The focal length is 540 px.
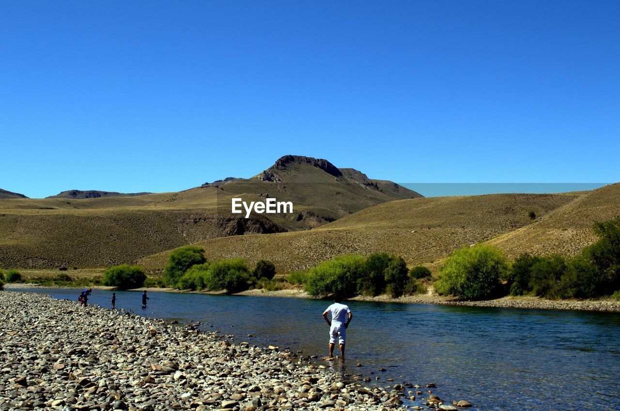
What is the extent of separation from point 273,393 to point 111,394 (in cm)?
405

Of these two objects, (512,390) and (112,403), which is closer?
(112,403)

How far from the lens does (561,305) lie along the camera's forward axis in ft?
162

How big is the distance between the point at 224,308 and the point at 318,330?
22372 mm

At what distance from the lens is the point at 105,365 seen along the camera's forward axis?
58.0 feet

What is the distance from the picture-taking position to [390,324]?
3569 cm

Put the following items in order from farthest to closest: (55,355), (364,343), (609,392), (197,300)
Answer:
1. (197,300)
2. (364,343)
3. (55,355)
4. (609,392)

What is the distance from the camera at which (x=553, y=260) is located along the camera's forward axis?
185ft

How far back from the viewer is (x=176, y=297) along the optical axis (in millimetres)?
71938

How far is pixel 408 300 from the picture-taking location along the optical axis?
62188mm

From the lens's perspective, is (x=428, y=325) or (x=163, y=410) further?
(x=428, y=325)

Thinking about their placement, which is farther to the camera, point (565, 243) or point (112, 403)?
point (565, 243)

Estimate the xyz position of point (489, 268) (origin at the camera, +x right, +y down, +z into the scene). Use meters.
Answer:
(19.48, 6.81, 58.81)

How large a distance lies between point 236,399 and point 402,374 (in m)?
7.01

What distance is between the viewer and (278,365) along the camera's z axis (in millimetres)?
18953

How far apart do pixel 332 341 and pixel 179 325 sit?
16.4m

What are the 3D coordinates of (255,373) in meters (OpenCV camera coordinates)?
(-1.73, 5.31, 17.08)

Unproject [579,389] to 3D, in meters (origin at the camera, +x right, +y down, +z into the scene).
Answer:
(8.18, 5.61, 16.44)

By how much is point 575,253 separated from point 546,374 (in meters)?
50.8

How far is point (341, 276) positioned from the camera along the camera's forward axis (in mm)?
68438

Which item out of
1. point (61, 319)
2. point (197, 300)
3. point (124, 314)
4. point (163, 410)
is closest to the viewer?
point (163, 410)

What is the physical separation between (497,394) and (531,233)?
68311 mm

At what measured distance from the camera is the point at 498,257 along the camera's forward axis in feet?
197
